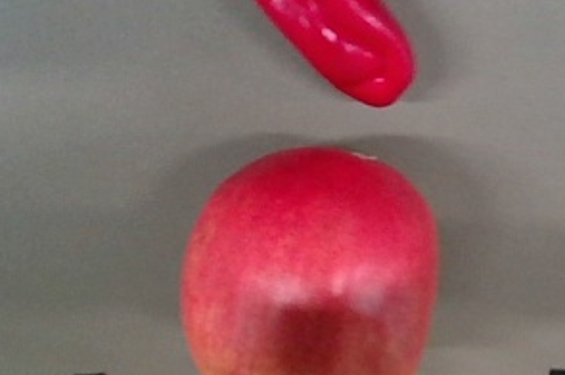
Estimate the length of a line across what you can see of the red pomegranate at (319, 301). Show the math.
True size ≈ 7.4 cm
Edges: (180, 301), (435, 301)
Size in pixels = 435 - 180 = 255 px
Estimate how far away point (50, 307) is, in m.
0.266
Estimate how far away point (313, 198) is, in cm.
20.3
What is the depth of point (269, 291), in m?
0.197
